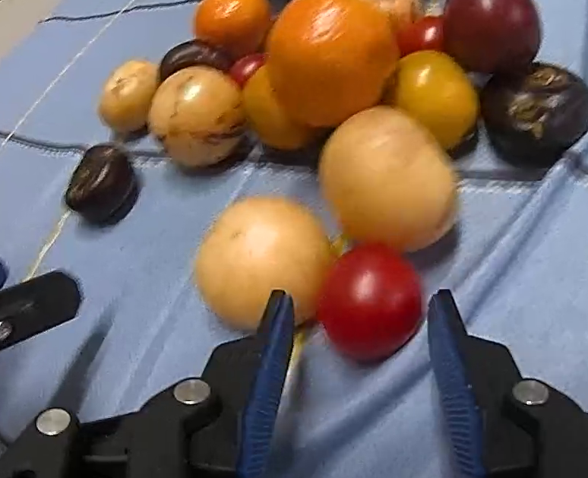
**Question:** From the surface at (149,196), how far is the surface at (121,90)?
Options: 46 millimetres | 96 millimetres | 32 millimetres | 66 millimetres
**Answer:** 66 millimetres

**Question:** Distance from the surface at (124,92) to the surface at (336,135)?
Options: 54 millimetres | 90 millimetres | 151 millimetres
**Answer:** 151 millimetres

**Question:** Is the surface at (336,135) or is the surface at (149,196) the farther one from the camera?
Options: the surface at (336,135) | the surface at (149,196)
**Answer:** the surface at (149,196)

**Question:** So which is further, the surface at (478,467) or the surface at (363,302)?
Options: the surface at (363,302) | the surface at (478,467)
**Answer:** the surface at (363,302)

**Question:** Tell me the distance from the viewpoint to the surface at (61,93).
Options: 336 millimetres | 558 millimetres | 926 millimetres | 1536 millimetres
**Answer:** 336 millimetres

